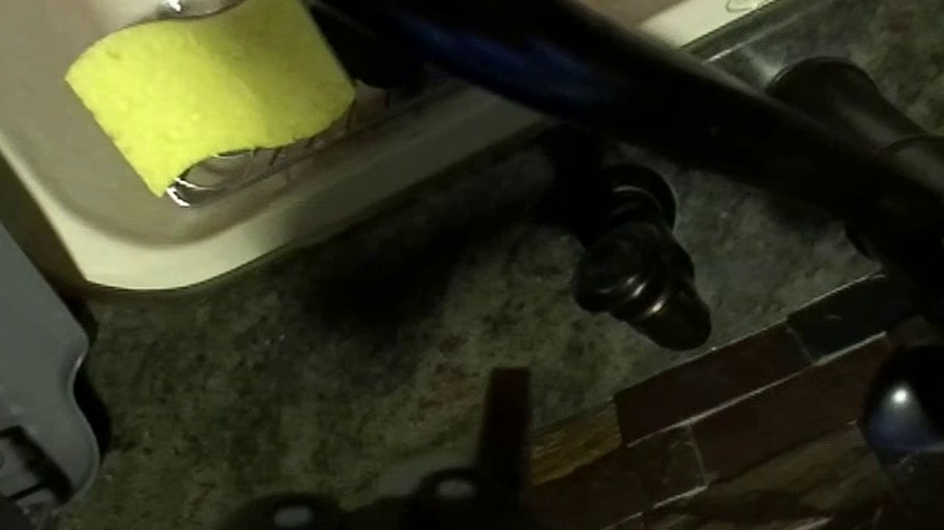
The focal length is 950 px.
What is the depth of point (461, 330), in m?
0.472
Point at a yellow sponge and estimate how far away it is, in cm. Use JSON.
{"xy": [198, 88], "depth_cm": 45.6}
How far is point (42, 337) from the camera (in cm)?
42.3
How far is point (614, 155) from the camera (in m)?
0.439
